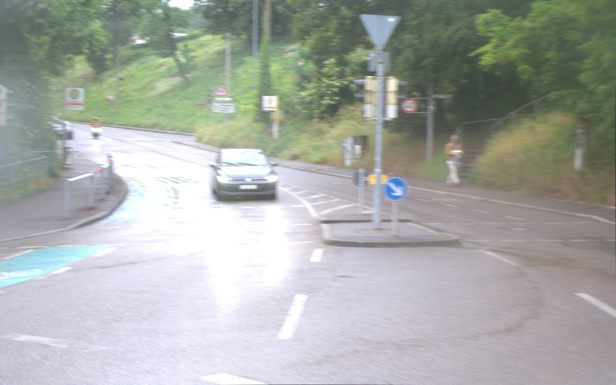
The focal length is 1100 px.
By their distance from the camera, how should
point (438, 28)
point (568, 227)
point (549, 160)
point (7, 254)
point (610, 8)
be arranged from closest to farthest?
point (7, 254), point (568, 227), point (610, 8), point (549, 160), point (438, 28)

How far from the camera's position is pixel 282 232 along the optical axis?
2162cm

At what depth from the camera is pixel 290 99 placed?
68.6 metres

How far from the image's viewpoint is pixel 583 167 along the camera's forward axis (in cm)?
3226

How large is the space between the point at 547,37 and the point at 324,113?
3405 centimetres

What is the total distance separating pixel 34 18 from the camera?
102 ft

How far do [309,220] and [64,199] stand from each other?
7.87 metres

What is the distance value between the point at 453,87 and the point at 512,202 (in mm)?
13307

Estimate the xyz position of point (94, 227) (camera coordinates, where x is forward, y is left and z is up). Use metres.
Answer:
(23.39, 4.50, -0.82)

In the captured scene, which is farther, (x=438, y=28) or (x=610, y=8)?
(x=438, y=28)

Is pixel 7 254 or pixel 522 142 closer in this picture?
pixel 7 254

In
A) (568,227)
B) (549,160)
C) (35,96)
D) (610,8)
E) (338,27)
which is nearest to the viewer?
(568,227)

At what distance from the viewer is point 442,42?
42752mm

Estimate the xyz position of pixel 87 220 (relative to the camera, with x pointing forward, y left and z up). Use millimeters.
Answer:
(24570, 4890, -708)

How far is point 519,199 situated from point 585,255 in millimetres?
13310

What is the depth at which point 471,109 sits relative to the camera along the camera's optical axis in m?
45.4

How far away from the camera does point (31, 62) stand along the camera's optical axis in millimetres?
31817

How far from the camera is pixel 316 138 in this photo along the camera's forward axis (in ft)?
189

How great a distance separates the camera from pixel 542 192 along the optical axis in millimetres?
33036

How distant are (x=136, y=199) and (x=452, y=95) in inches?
756

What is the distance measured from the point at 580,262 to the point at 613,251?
218 centimetres

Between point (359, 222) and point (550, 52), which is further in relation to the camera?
point (550, 52)

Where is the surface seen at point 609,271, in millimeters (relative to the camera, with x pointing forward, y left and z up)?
(15067, -4166, -1133)
